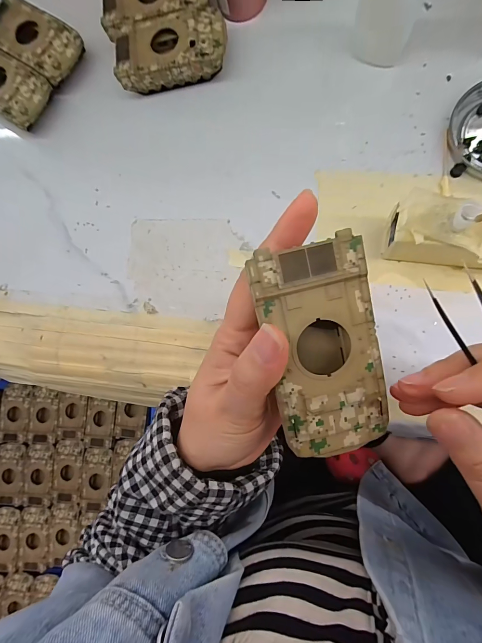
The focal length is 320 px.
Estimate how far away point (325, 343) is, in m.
0.14
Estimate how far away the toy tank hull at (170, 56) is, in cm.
28.3
